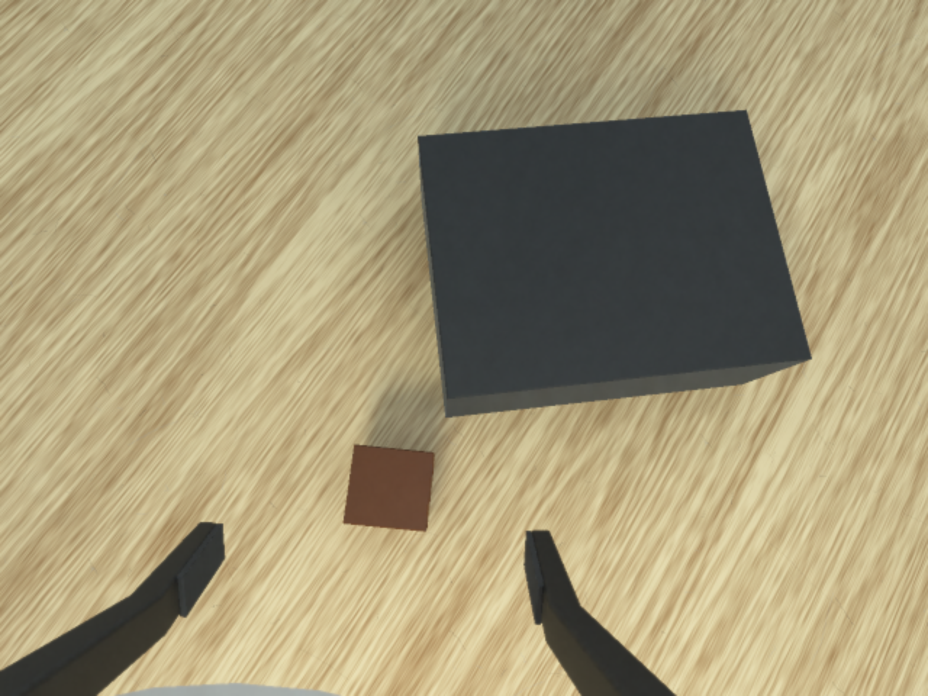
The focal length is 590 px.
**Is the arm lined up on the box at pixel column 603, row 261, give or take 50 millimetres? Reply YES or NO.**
NO.

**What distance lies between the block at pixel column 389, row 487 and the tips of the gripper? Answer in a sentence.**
The gap between the jaw tips and the block at pixel column 389, row 487 is about 124 millimetres.

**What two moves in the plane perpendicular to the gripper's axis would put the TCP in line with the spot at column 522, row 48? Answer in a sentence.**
In the wrist camera view, aligning the jaws with the spot at column 522, row 48 takes a move of 61 millimetres right and 174 millimetres up.

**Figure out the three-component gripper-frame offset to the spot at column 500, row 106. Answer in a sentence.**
The fingertips will meet the spot at column 500, row 106 after a gripper-frame move of 46 millimetres right, 137 millimetres up and 256 millimetres forward.

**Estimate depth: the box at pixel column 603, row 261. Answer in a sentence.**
The distance from the camera to the box at pixel column 603, row 261 is 267 millimetres.

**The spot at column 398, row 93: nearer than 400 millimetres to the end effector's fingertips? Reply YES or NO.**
YES.

